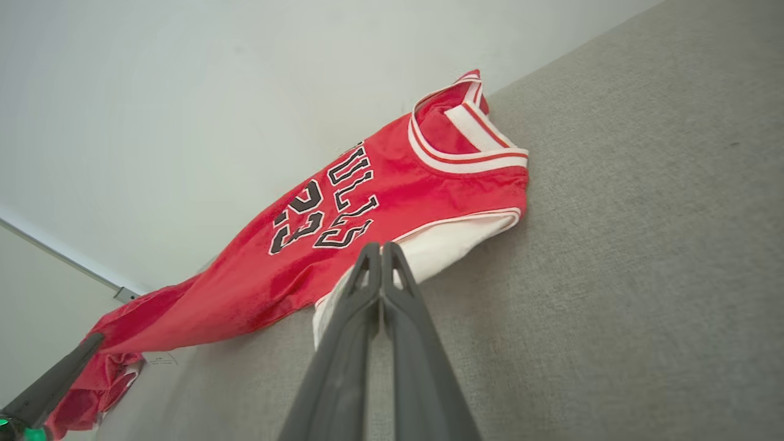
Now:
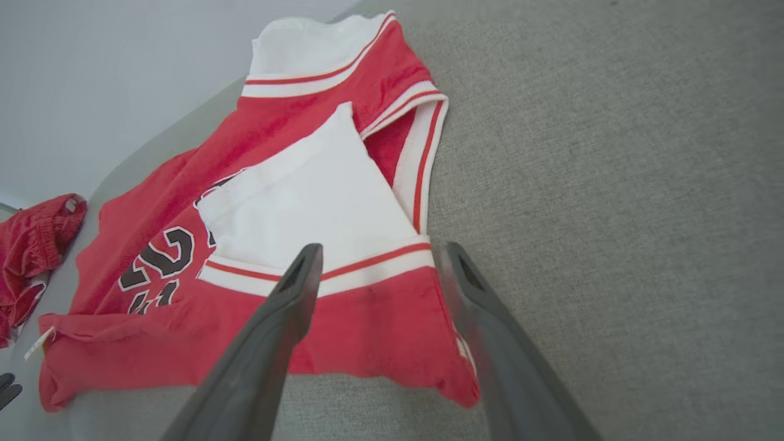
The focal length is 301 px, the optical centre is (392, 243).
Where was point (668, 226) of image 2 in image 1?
out of view
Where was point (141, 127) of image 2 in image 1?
[237, 224]
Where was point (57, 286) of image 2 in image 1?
[149, 378]
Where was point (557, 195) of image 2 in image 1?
[723, 368]
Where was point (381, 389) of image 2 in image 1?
out of view
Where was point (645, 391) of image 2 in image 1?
out of view
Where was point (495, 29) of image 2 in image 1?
[600, 167]
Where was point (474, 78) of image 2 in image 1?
[587, 218]
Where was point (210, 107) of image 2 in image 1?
hidden
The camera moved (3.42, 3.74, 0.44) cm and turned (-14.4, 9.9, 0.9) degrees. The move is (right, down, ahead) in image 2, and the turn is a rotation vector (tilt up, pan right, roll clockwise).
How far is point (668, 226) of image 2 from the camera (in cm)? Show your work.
Match in image 1: out of view, so can't triangulate
Depth ≈ 11.2 cm
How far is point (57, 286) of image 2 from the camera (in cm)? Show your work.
Match in image 1: (149, 378)
Lens distortion: too large to triangulate
Depth ≈ 37.0 cm
